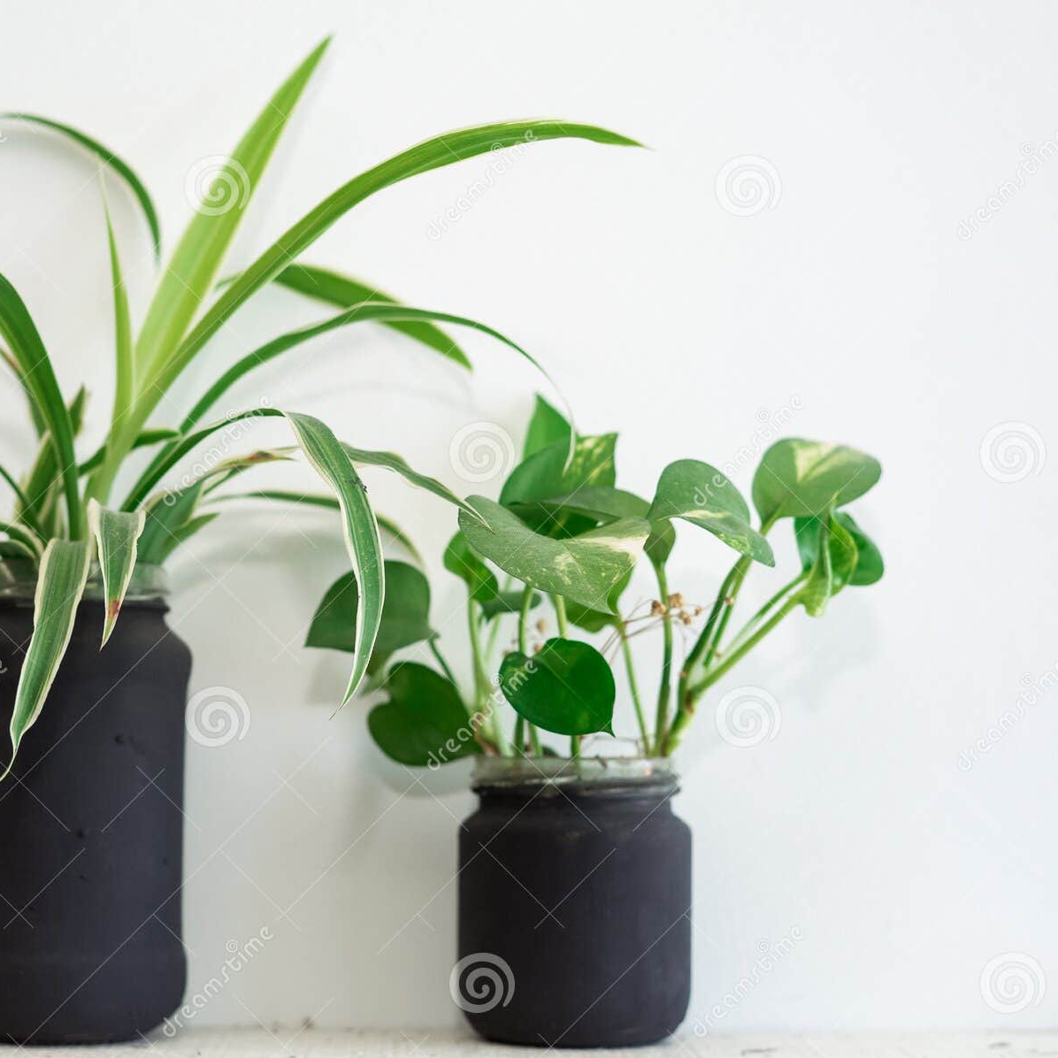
Please report the distance between the lens and the jar rim near x=571, y=770.
a. 997 mm
b. 610 mm
b.
Which is closer to where the photo was taken from, the tall black jar near x=57, y=820 or the surface at x=923, y=399?
a. the tall black jar near x=57, y=820
b. the surface at x=923, y=399
a.
please estimate depth for the variegated green leaf near x=335, y=325
a. 299 mm
b. 2613 mm
c. 1268 mm
d. 616 mm
d.
